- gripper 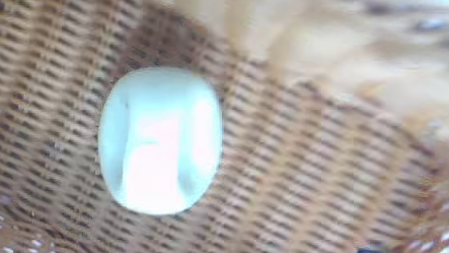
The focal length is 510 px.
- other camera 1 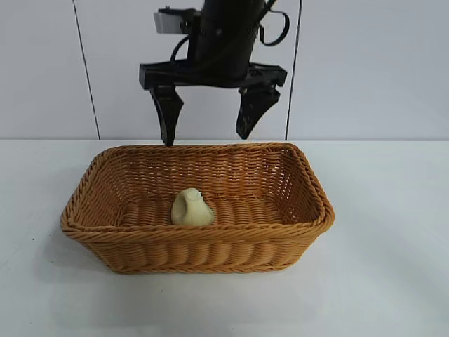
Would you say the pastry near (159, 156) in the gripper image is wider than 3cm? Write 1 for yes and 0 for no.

1

